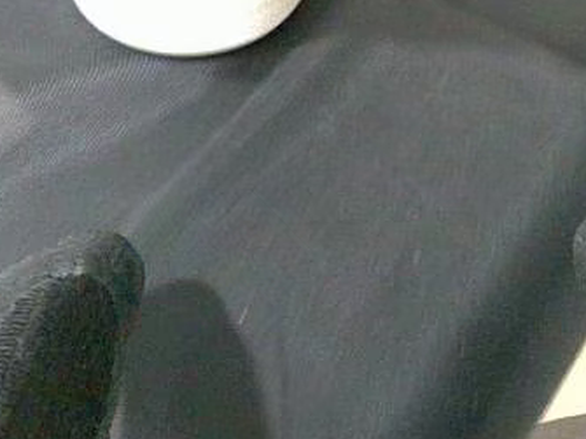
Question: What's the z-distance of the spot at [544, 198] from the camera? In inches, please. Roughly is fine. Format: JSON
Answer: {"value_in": 6}

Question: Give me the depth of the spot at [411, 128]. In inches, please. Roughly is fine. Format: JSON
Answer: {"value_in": 6}

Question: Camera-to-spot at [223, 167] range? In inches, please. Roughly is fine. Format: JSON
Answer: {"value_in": 6}

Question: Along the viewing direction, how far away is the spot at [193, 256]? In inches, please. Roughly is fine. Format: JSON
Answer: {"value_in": 6}

